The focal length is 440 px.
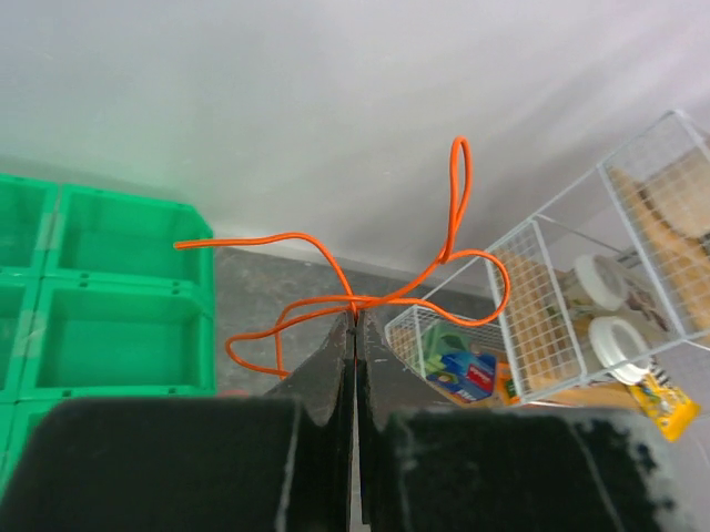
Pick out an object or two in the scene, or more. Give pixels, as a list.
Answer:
- single orange cable (222,242)

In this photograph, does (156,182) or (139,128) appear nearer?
(139,128)

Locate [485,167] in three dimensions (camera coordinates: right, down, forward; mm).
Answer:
(175, -141, 617)

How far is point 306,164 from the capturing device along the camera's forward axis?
0.57 meters

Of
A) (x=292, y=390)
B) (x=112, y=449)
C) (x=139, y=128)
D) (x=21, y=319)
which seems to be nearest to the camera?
(x=112, y=449)

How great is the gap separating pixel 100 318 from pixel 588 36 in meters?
0.62

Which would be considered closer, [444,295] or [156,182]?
[156,182]

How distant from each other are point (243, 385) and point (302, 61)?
0.39 m

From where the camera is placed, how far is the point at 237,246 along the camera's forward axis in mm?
652

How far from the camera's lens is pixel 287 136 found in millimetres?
530

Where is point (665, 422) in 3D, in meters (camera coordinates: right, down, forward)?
(0.364, 0.187, 0.517)

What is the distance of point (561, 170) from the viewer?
643 mm

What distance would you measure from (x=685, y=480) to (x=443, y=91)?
2.520 feet

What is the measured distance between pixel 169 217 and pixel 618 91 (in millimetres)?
583

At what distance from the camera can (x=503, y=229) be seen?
2.493 feet

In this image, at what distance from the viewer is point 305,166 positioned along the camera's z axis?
575 millimetres

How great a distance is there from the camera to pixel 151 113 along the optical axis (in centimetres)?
47.9

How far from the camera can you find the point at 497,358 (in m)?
0.71
